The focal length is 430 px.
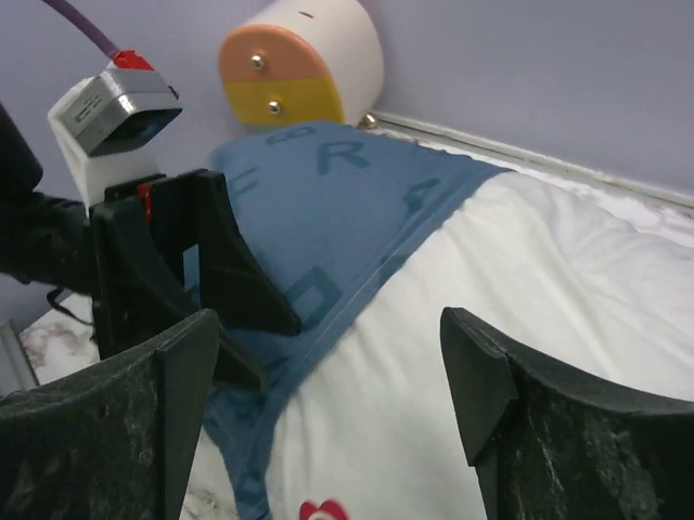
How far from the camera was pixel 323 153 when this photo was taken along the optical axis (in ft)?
1.223

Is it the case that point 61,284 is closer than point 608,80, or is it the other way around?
point 61,284

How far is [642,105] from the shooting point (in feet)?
1.674

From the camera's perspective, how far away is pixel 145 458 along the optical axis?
92 millimetres

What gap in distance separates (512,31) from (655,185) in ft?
0.916

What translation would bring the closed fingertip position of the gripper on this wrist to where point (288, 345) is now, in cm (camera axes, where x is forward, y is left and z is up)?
(13.0, 3.2, -3.6)

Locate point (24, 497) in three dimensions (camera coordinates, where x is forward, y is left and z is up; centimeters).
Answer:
(6.1, 4.7, -3.4)

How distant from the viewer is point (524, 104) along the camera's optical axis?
0.622 m

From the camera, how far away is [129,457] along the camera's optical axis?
0.085 metres

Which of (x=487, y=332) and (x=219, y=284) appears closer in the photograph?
(x=487, y=332)

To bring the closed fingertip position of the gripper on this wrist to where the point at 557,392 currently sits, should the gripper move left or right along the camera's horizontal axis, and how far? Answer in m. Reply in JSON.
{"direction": "right", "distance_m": 0.043}

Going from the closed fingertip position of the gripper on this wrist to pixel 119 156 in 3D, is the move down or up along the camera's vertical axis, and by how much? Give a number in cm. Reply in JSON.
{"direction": "up", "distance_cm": 7.5}

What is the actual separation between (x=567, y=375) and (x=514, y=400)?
12 millimetres

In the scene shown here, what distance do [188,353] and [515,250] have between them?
7.57 inches

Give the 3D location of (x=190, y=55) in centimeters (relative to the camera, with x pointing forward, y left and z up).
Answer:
(74.4, 27.9, 36.3)

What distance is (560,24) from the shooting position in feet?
1.688

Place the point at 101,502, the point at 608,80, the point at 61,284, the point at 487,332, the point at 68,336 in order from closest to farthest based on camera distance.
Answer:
the point at 101,502, the point at 487,332, the point at 61,284, the point at 608,80, the point at 68,336

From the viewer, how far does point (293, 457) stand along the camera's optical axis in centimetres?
25.3

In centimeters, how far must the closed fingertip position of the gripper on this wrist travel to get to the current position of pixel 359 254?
13.9

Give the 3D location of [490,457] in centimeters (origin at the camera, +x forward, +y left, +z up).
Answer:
(10.1, -3.4, -4.7)

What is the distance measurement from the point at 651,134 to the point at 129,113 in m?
0.587

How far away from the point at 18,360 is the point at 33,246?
55.1 centimetres

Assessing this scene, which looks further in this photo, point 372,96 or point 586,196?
point 372,96

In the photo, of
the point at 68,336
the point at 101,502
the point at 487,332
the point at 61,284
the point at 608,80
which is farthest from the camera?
the point at 68,336

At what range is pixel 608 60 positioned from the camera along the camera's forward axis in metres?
0.503

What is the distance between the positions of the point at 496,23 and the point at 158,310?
1.891 feet

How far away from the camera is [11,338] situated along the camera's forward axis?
69.2 cm
